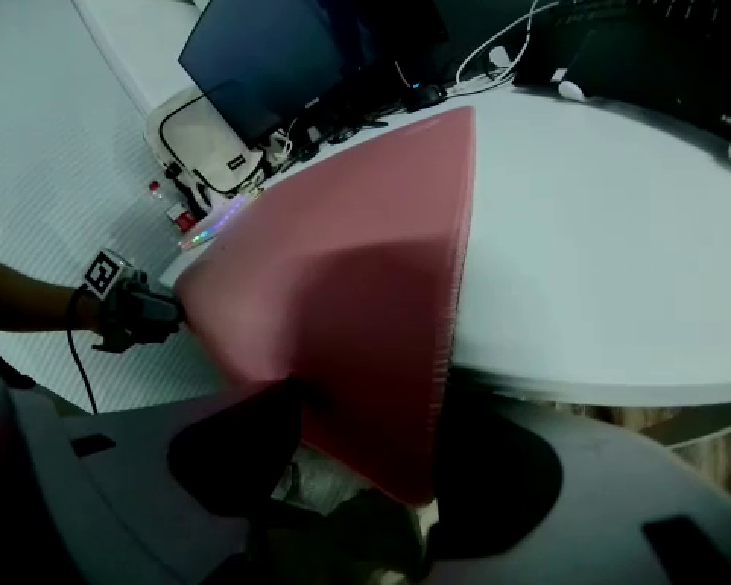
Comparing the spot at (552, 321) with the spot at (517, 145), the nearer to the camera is the spot at (552, 321).
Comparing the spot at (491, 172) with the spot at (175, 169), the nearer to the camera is the spot at (491, 172).
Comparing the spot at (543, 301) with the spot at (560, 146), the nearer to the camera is the spot at (543, 301).
